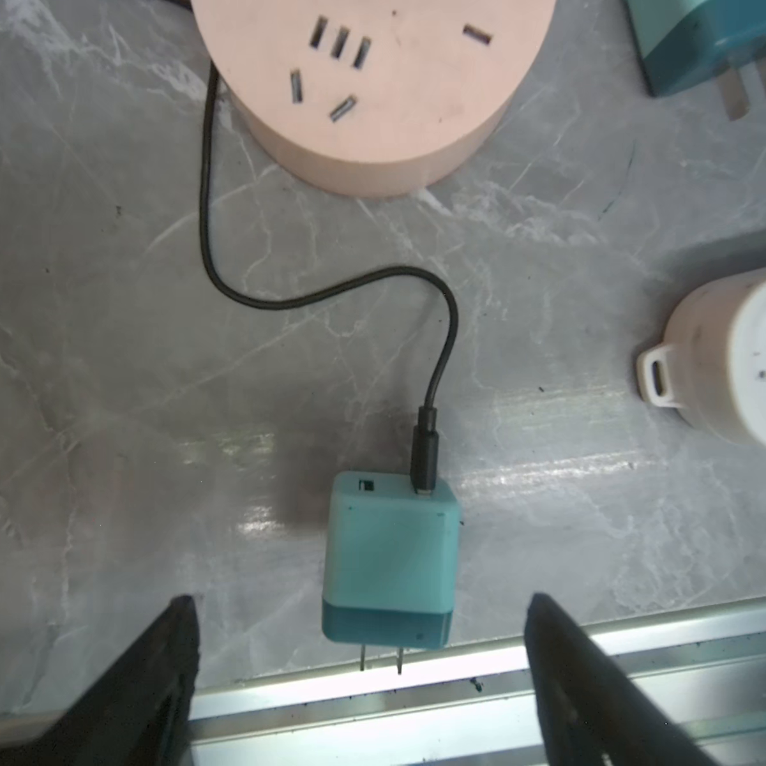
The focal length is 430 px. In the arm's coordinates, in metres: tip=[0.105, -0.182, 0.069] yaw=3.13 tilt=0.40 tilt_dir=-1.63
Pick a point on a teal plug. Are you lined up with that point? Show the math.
Teal plug: pixel (389, 563)
Where the gripper would land: (358, 559)
Error right in the image ≈ 0.009 m
Error up in the image ≈ -0.001 m
Image right, in the arm's axes = (cos(yaw), sin(yaw)) = (cos(3.13), sin(3.13)) = (-1.000, 0.012)
Image up, in the arm's axes = (-sin(yaw), cos(yaw)) = (-0.012, -1.000)
Move = error right × image right + error up × image up = 0.009 × (-1.000, 0.012) + (-0.001) × (-0.012, -1.000) = (-0.009, 0.001) m
Goal = tip + move = (0.105, -0.182) + (-0.009, 0.001) = (0.096, -0.181) m
Length of the move = √((-0.009)² + 0.001²) = 0.009 m
Lined up (within 0.02 m)? 0.009 < 0.02, so yes
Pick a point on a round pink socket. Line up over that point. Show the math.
Round pink socket: pixel (376, 87)
Where the gripper would land: (358, 559)
Error right in the image ≈ 0.006 m
Error up in the image ≈ 0.123 m
Image right, in the arm's axes = (cos(yaw), sin(yaw)) = (cos(3.13), sin(3.13)) = (-1.000, 0.012)
Image up, in the arm's axes = (-sin(yaw), cos(yaw)) = (-0.012, -1.000)
Move = error right × image right + error up × image up = 0.006 × (-1.000, 0.012) + 0.123 × (-0.012, -1.000) = (-0.007, -0.123) m
Goal = tip + move = (0.105, -0.182) + (-0.007, -0.123) = (0.098, -0.305) m
Length of the move = √((-0.007)² + (-0.123)²) = 0.123 m
Lined up before moving (within 0.02 m)? 0.123 ≥ 0.02, so no
